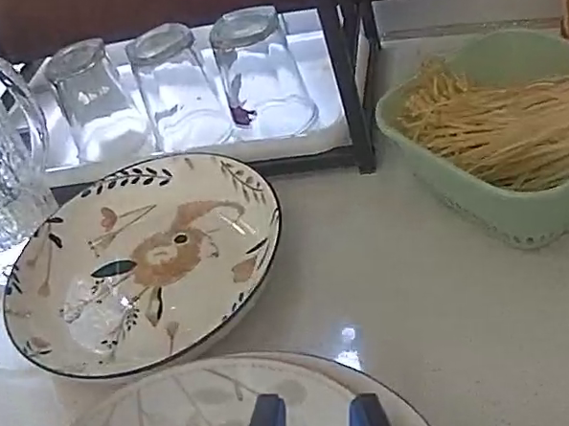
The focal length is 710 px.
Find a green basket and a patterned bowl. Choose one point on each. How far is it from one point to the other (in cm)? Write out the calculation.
Green basket: pixel (510, 56), depth ~ 43.3 cm
Patterned bowl: pixel (153, 256), depth ~ 44.8 cm
Difference across the image ~ 26.3 cm
Depth difference = 44.8 - 43.3 = 1.5 cm
Distance = sqrt(difference across the image**2 + depth difference**2) = sqrt(26.3**2 + 1.5**2) = 26.3 cm
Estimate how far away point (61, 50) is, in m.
0.525
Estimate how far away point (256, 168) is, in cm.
48.1
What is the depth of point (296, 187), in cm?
47.1
